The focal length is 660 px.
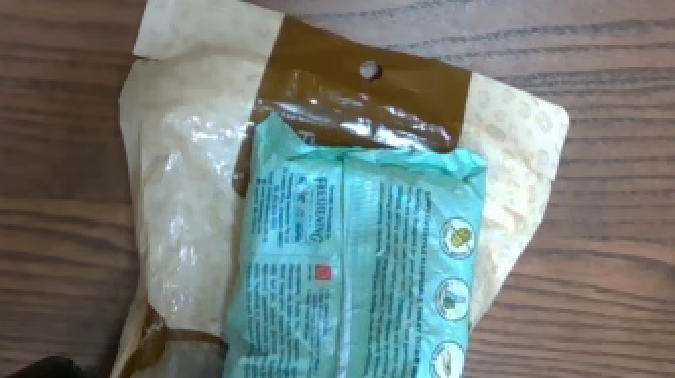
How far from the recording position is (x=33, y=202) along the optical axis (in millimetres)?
236

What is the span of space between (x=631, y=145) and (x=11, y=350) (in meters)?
0.24

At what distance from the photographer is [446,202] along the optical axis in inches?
8.20

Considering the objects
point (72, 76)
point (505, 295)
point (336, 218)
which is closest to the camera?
point (336, 218)

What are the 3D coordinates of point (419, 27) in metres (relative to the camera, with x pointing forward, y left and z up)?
(0.233, -0.030, 0.058)

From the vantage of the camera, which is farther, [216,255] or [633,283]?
[633,283]

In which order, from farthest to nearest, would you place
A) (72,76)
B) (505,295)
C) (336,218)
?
(505,295)
(72,76)
(336,218)

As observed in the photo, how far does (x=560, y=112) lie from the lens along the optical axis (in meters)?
0.24

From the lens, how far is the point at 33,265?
0.24 meters

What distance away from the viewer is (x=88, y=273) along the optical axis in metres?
0.24

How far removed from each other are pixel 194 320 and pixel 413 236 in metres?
0.07

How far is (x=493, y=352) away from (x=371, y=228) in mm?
92

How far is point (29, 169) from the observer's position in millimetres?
234

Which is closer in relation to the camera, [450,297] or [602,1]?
[450,297]

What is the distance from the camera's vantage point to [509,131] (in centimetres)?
23.5

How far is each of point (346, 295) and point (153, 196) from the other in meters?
0.07

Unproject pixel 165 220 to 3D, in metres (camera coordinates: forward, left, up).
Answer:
(0.212, 0.052, -0.010)

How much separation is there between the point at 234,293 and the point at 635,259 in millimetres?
157

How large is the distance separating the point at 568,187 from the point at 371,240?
9.2 centimetres

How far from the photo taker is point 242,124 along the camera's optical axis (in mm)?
214

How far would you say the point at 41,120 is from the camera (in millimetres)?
231

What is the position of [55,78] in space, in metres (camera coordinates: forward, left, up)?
(0.229, 0.093, 0.037)
